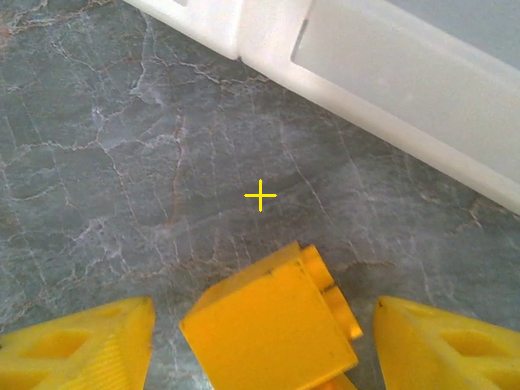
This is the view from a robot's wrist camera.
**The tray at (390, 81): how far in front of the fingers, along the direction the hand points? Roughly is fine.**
10 millimetres

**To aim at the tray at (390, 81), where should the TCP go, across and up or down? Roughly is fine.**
30 millimetres to the right; 63 millimetres up

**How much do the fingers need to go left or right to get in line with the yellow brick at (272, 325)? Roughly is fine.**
2 millimetres to the right

